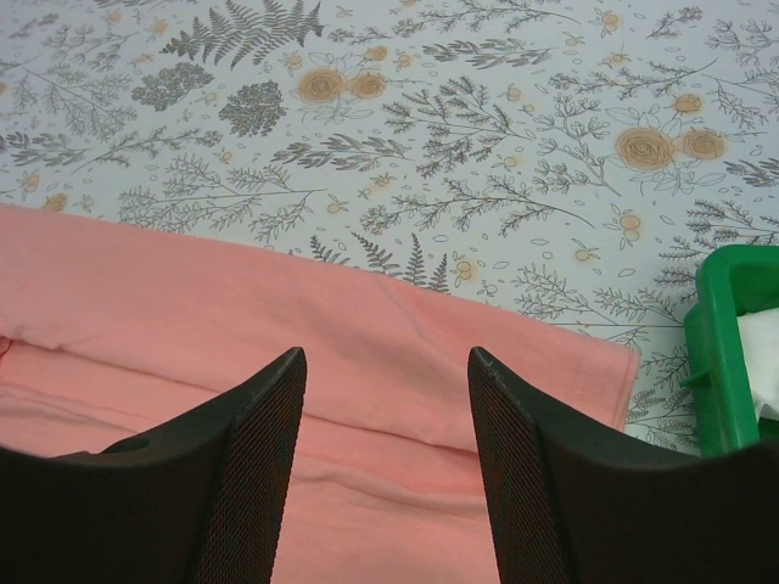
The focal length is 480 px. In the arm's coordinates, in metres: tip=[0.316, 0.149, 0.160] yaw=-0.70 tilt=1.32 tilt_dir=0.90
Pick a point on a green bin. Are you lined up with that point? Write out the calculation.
Green bin: at (737, 280)
Going straight down, the gripper lands at: (417, 434)
Error right in the image: about 0.171 m
Error up in the image: about 0.067 m
Image right, in the arm's axes = (cos(yaw), sin(yaw)) = (cos(-0.70), sin(-0.70)) = (0.765, -0.644)
Image up, in the arm's axes = (-sin(yaw), cos(yaw)) = (0.644, 0.765)
Move = error right * image right + error up * image up = 0.171 * (0.765, -0.644) + 0.067 * (0.644, 0.765) = (0.174, -0.059) m
Goal = tip + move = (0.316, 0.149) + (0.174, -0.059) = (0.490, 0.090) m
Length of the move = sqrt(0.174^2 + (-0.059)^2) = 0.184 m
Lined up (within 0.02 m)? 0.184 >= 0.02, so no
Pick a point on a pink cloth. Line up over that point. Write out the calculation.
Pink cloth: at (130, 323)
Going straight down, the gripper lands at: (417, 434)
Error right in the image: about -0.192 m
Error up in the image: about 0.075 m
Image right, in the arm's axes = (cos(yaw), sin(yaw)) = (cos(-0.70), sin(-0.70)) = (0.765, -0.644)
Image up, in the arm's axes = (-sin(yaw), cos(yaw)) = (0.644, 0.765)
Move = error right * image right + error up * image up = -0.192 * (0.765, -0.644) + 0.075 * (0.644, 0.765) = (-0.099, 0.181) m
Goal = tip + move = (0.316, 0.149) + (-0.099, 0.181) = (0.217, 0.330) m
Length of the move = sqrt((-0.099)^2 + 0.181^2) = 0.206 m
Lined up before moving (within 0.02 m)? 0.206 >= 0.02, so no
